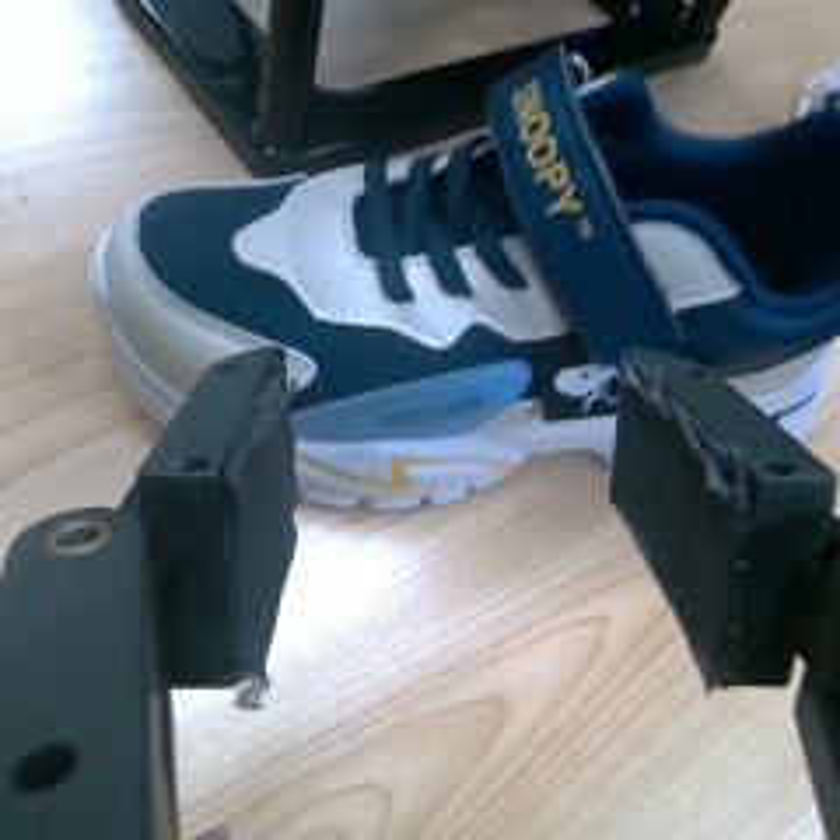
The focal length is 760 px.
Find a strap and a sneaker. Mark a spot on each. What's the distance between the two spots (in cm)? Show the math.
Strap: at (561, 194), depth ≈ 16.7 cm
Sneaker: at (460, 274), depth ≈ 18.1 cm
Difference in the image plane ≈ 2.6 cm
Depth difference = 18.1 - 16.7 = 1.4 cm
Distance = sqrt(difference in the image plane^2 + depth difference^2) = sqrt(2.6^2 + 1.4^2) = 3.0 cm
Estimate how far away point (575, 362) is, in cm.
18.1
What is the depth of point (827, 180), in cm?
18.5
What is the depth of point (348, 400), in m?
0.18
